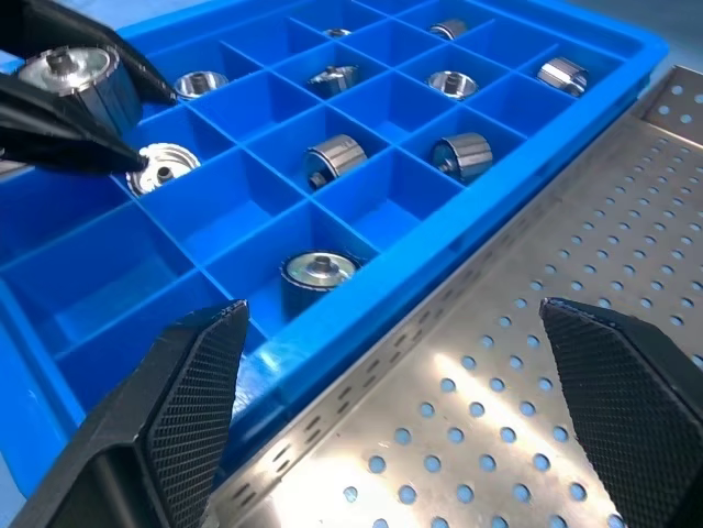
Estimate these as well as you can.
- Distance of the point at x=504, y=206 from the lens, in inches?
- 7.5 inches
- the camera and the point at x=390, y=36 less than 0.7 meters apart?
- yes
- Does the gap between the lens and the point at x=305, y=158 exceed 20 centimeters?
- yes
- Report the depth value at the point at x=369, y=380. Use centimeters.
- 17.7 centimeters
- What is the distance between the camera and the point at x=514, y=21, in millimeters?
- 305 millimeters
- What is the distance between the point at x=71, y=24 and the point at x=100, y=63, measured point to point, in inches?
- 1.1 inches
